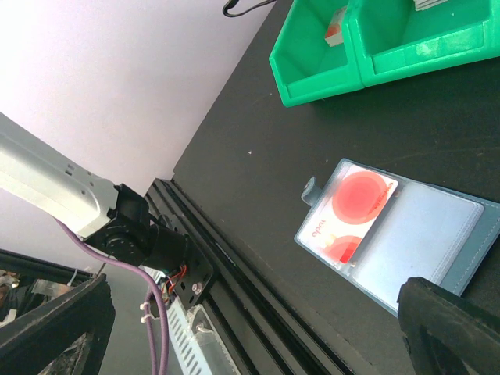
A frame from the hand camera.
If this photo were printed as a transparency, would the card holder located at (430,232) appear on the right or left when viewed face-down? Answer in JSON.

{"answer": "left"}

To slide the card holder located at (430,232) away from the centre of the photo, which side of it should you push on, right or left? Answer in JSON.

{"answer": "left"}

